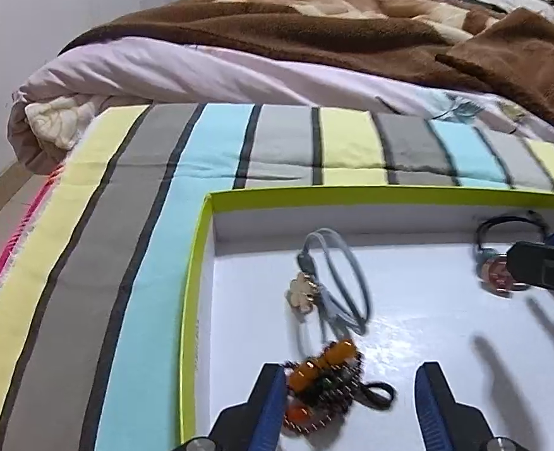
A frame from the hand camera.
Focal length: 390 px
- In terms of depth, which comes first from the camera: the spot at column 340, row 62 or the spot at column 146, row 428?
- The spot at column 146, row 428.
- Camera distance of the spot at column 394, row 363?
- 0.159 m.
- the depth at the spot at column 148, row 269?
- 0.203 m.
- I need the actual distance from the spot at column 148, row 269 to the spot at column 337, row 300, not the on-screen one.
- 0.102 m.
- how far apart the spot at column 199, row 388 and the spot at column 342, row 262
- 0.101 m.
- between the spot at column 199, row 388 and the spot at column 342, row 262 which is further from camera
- The spot at column 342, row 262.
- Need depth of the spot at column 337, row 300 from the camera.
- 0.181 m.
